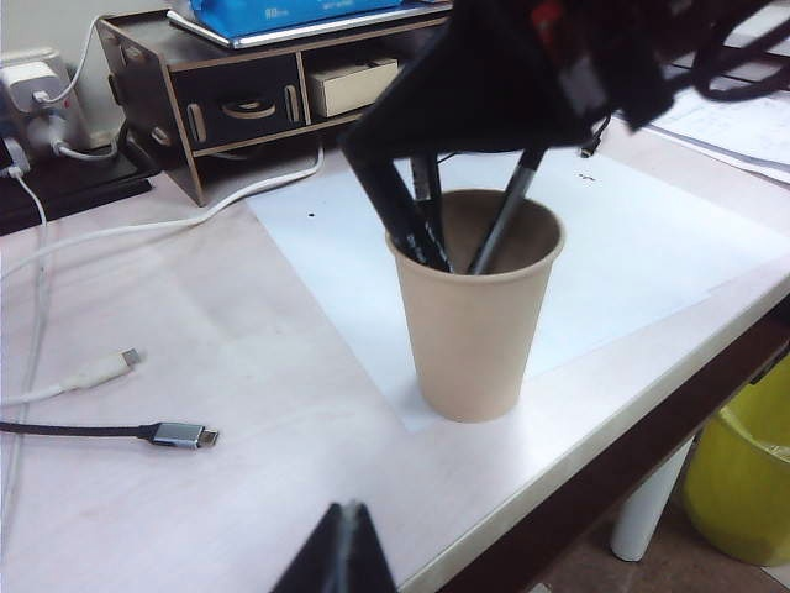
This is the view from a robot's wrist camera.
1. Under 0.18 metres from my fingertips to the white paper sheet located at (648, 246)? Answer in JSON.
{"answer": false}
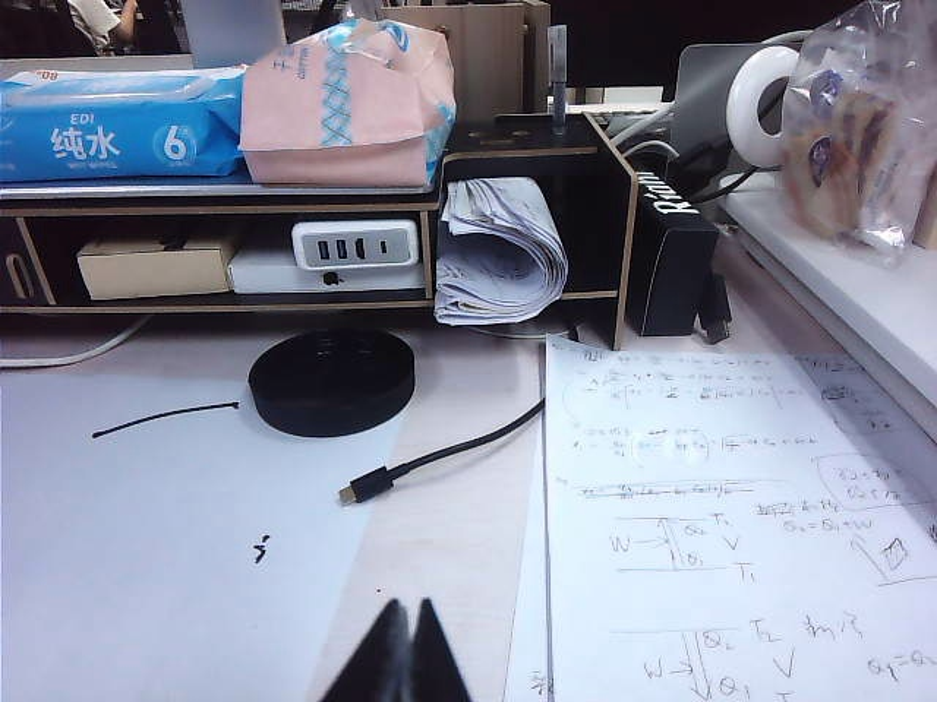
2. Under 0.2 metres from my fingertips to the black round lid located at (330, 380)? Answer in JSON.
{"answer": false}
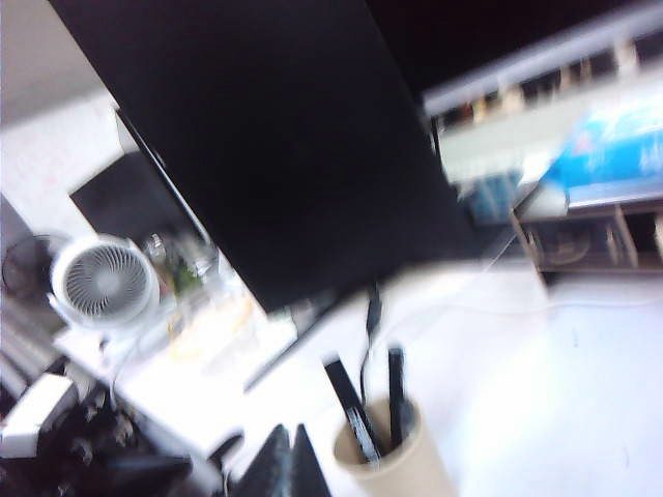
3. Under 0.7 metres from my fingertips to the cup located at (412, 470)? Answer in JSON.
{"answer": true}
